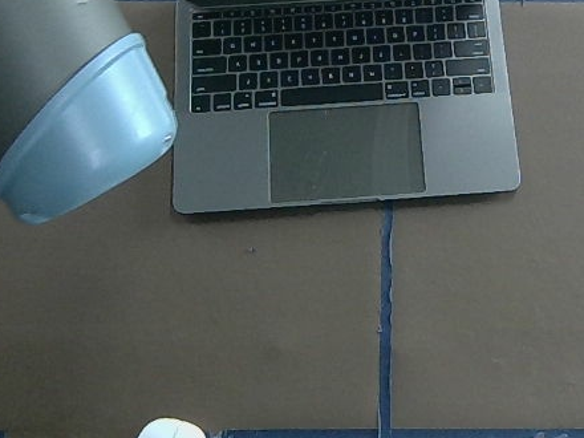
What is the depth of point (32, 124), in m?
0.342
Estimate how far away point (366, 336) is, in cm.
78.5
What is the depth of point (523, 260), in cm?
80.9
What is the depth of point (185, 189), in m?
0.821
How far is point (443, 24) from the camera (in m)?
0.881
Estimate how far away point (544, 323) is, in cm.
79.0
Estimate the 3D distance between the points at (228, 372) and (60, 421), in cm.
14.0
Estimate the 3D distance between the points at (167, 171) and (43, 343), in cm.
17.5
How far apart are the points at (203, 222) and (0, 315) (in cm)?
18.4
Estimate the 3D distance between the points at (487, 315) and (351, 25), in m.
0.294
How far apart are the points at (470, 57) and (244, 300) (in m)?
0.297
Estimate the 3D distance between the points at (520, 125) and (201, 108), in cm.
29.4
